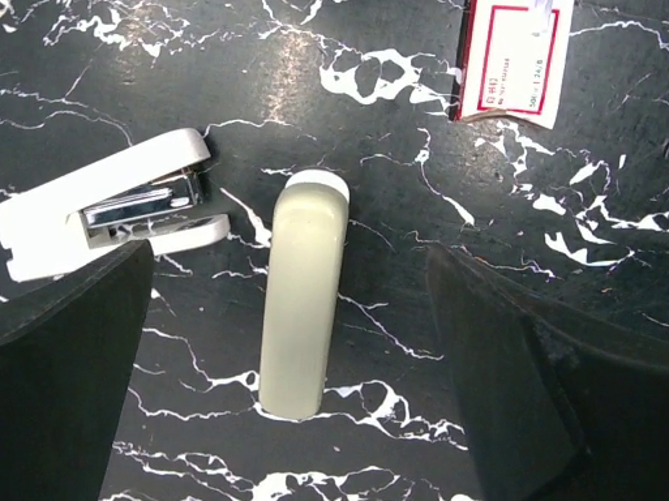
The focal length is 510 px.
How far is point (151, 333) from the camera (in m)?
0.26
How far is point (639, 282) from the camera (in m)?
0.23
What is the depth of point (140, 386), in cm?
26.6
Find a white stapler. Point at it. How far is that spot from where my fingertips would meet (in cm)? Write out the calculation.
Where the fingertips would meet: at (289, 254), depth ≈ 14.9 cm
White stapler: at (138, 193), depth ≈ 22.3 cm
Forward = object depth - fingertip depth = 22.3 - 14.9 = 7.4 cm
Right of the fingertips ≈ -6.7 cm
Down from the fingertips ≈ -1.7 cm
Straight-line distance = sqrt(forward^2 + right^2 + down^2) = sqrt(7.4^2 + (-6.7)^2 + (-1.7)^2) = 10.1 cm
